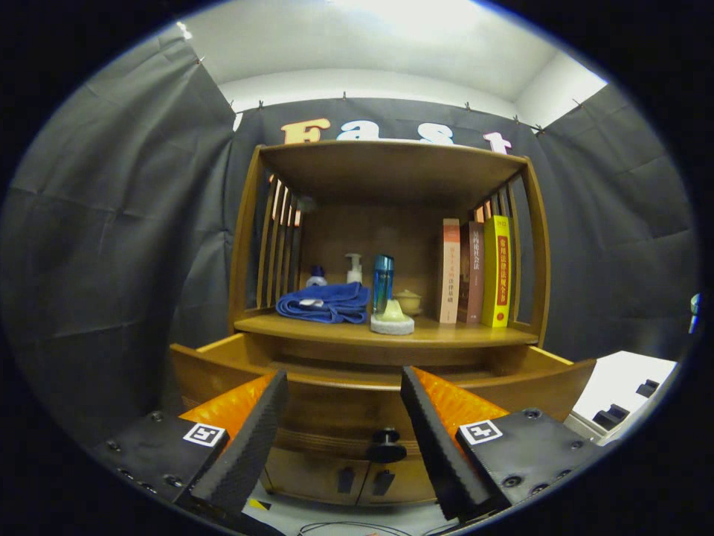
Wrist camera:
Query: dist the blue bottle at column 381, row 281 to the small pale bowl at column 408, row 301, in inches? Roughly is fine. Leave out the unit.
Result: 4
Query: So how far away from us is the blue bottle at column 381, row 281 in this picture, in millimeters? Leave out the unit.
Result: 689
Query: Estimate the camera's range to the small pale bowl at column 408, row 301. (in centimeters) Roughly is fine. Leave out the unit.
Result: 64
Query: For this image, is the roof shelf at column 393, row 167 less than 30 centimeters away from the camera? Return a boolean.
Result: false
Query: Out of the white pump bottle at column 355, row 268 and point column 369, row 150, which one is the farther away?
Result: white pump bottle at column 355, row 268
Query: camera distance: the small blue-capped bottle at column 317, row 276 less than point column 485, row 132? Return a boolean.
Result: true
